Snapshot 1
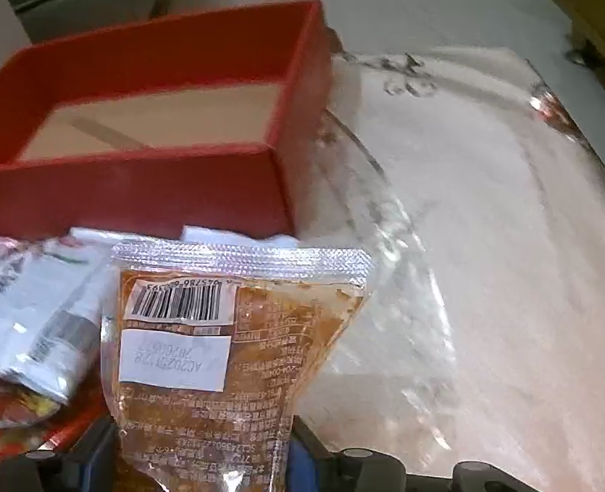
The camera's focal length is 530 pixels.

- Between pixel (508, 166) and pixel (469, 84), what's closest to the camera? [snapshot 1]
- pixel (508, 166)
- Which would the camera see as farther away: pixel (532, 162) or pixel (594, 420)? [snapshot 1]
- pixel (532, 162)
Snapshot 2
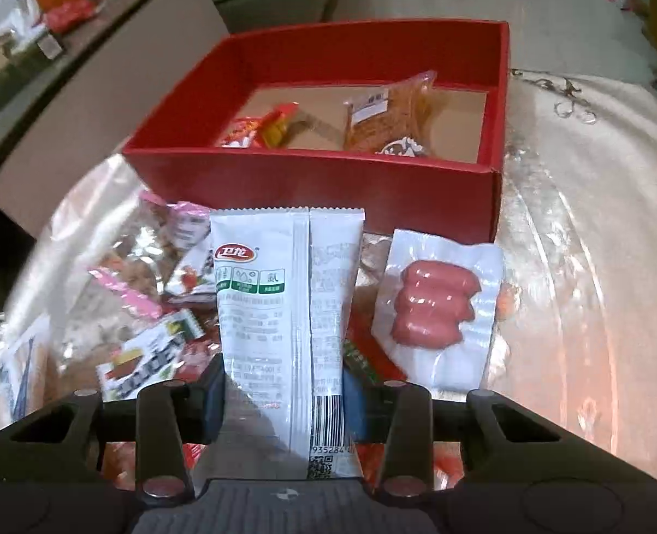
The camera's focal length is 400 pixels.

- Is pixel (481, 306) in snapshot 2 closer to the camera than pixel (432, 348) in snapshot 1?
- yes
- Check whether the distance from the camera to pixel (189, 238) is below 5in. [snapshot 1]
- no
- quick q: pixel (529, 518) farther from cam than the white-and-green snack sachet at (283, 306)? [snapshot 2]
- no
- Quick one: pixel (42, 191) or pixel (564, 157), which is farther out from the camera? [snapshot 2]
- pixel (42, 191)
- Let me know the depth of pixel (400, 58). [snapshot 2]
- 13in
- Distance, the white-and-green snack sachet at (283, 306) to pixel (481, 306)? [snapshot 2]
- 5in
